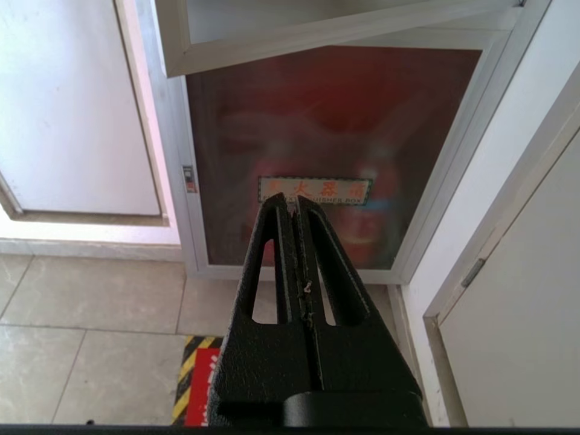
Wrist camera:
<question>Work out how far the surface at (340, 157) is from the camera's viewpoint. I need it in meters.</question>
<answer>0.90 m.</answer>
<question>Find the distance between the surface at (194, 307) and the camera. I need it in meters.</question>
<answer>1.31 m.</answer>
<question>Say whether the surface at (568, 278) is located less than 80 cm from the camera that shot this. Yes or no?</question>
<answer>Yes.</answer>
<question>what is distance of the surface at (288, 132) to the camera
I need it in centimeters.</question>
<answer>85 cm.</answer>
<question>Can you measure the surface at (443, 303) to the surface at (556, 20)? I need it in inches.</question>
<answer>25 in.</answer>
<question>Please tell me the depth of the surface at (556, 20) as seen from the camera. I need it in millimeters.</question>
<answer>650 mm.</answer>
